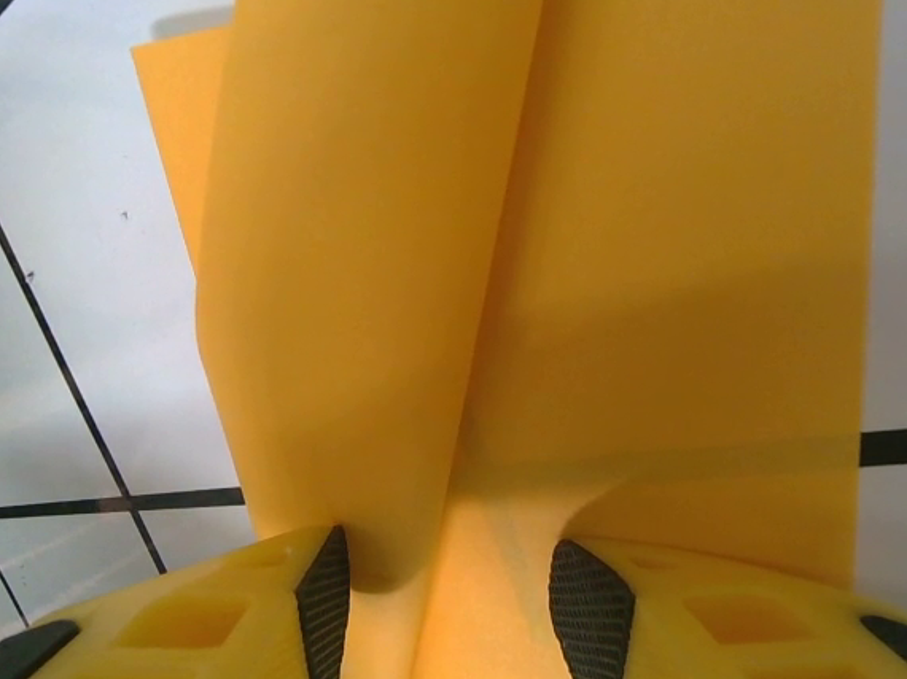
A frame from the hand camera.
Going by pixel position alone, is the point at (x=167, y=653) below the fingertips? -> yes
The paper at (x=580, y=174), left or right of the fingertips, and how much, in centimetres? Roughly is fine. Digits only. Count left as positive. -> -1
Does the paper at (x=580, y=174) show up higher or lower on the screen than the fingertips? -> higher
